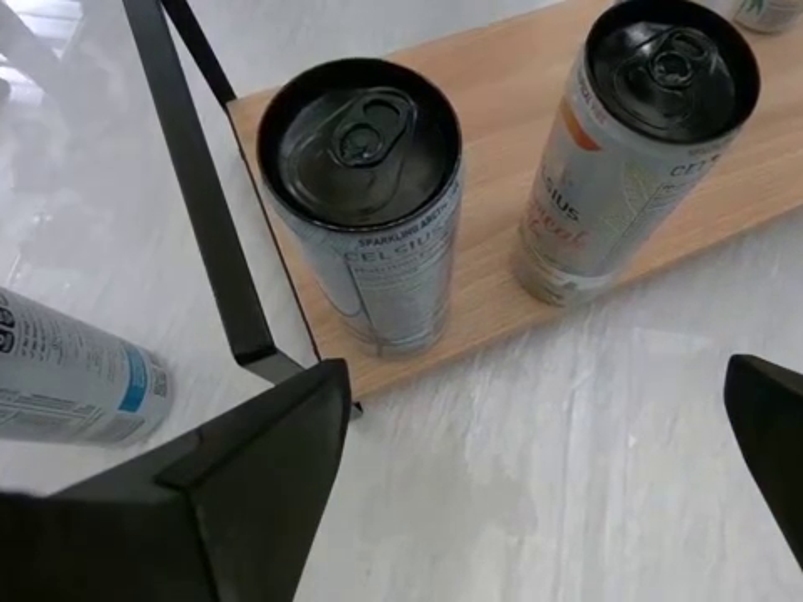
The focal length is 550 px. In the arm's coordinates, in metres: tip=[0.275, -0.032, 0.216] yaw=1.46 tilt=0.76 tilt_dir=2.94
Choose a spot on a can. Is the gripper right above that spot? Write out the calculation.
Can: pixel (360, 139)
Where the gripper would land: (473, 484)
Offset right in the picture ≈ -0.043 m
Offset up in the picture ≈ 0.073 m
Picture right, in the arm's axes = (cos(yaw), sin(yaw)) = (cos(1.46), sin(1.46)) = (0.111, 0.994)
Picture up, in the arm's axes = (-sin(yaw), cos(yaw)) = (-0.994, 0.111)
Move = offset right · picture right + offset up · picture up = -0.043 · (0.111, 0.994) + 0.073 · (-0.994, 0.111) = (-0.077, -0.035) m
Target = tip + move = (0.275, -0.032) + (-0.077, -0.035) = (0.198, -0.067) m
Distance to move = √((-0.077)² + (-0.035)²) = 0.085 m
Lined up (within 0.02 m)? 0.085 ≥ 0.02, so no
